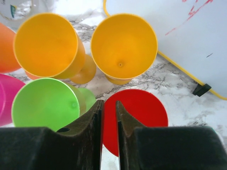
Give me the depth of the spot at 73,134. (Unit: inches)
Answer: The depth is 2.5 inches.
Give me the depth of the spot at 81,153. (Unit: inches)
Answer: The depth is 2.3 inches.
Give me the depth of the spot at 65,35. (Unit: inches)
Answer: The depth is 8.3 inches.
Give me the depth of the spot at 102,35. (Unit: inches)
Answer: The depth is 7.5 inches.
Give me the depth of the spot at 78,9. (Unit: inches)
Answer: The depth is 13.8 inches.
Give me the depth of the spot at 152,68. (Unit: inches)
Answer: The depth is 13.2 inches.
